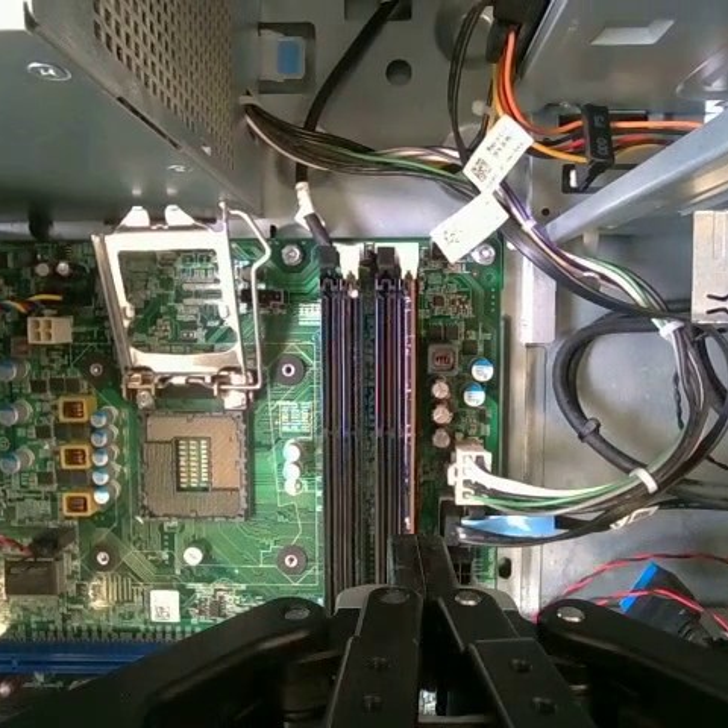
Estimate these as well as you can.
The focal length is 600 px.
If the ram started tipping sideways toward the CPU socket, which side of the ram, left or right as the camera sees it, would need a brace? -> left
Reading the picture like a line of English text, which of the CPU socket or the ram would you reach last? -> the ram
